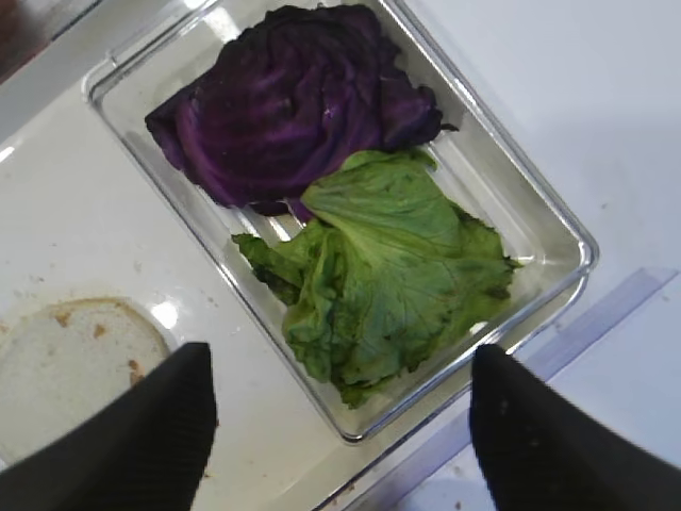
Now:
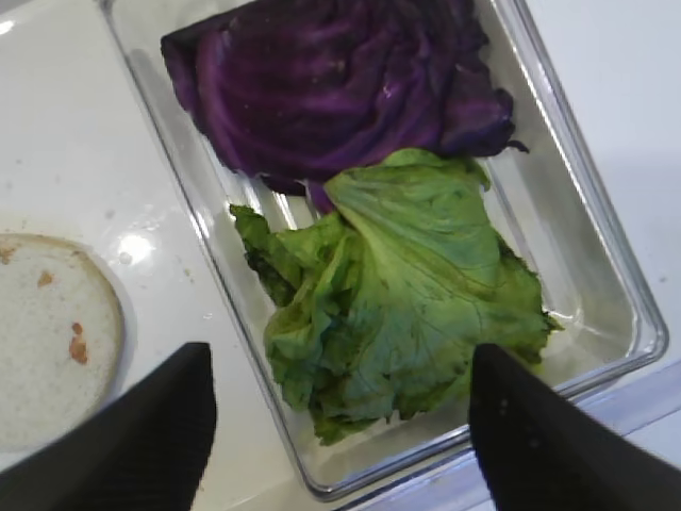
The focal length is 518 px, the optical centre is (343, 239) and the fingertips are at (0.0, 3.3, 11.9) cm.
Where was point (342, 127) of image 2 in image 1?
[301, 149]
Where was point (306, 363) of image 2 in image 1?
[321, 342]
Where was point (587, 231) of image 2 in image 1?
[525, 183]
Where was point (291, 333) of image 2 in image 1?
[301, 321]
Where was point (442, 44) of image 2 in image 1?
[363, 63]
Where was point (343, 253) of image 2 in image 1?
[327, 248]
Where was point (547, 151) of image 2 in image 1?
[473, 126]
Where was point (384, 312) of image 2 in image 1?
[372, 286]
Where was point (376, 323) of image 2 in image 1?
[368, 297]
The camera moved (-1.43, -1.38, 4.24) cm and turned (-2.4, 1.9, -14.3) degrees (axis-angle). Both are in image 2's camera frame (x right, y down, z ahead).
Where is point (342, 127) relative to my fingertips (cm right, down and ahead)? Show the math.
Same point in image 1: (301, 149)
Lens distortion: small
Without the rotation = (301, 149) rotated by (2.4, -1.9, 14.3) degrees = (310, 117)
Disparity in x = 310 - 342 = -32 px
Pixels from centre = 310 - 343 = -33 px
Depth = (focal length * move right - pixels from centre * move ahead) / disparity = (518 * (-1.43) - (-33) * 4.24) / (-32) = (-740.74 - (-139.92)) / (-32) = -600.82 / (-32) = 18.8 cm
Right of the camera = (x - centre x) * depth / focal length = (342 - 343) * 18.8 / 518 = 0.0 cm
Down from the camera = (y - centre y) * depth / focal length = (127 - 239) * 18.8 / 518 = -4.1 cm
From the fingertips = (right, down, depth) - fingertips = (0.0, -4.1, 18.8) - (0.0, 3.3, 11.9) = (0.0, -7.4, 6.9) cm
Between the fingers? no
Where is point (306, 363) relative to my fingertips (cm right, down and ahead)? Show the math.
Same point in image 1: (321, 342)
Lens distortion: small
Without the rotation = (321, 342) rotated by (2.4, -1.9, 14.3) degrees = (282, 309)
Disparity in y = 309 - 363 = -54 px
Pixels from centre = 309 - 239 = 70 px
Depth = (focal length * move down - pixels from centre * move ahead) / disparity = (518 * (-1.38) - 70 * 4.24) / (-54) = (-714.84 - 296.8) / (-54) = -1011.64 / (-54) = 18.7 cm
Right of the camera = (x - centre x) * depth / focal length = (306 - 343) * 18.7 / 518 = -1.3 cm
Down from the camera = (y - centre y) * depth / focal length = (363 - 239) * 18.7 / 518 = 4.5 cm
From the fingertips = (right, down, depth) - fingertips = (-1.3, 4.5, 18.7) - (0.0, 3.3, 11.9) = (-1.3, 1.2, 6.8) cm
Between the fingers? no
